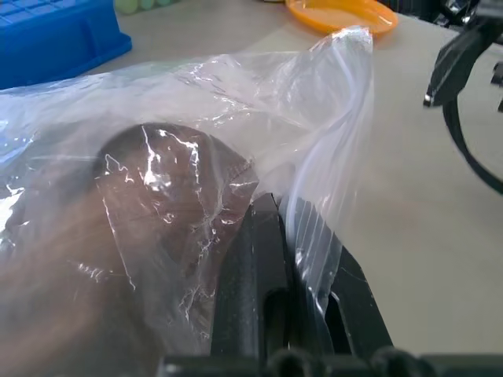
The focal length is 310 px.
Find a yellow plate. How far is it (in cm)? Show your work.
Location: (354, 11)
Endpoints: (296, 17), (397, 17)
Apparent size = 397 - 296 = 101 px
Real size ~ 16.5 cm
Depth = focal length * real size / apparent size = 310 * 16.5 / 101 = 50.6 cm
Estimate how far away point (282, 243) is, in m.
0.068
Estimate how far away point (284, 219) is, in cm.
7.6
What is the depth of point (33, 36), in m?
0.287
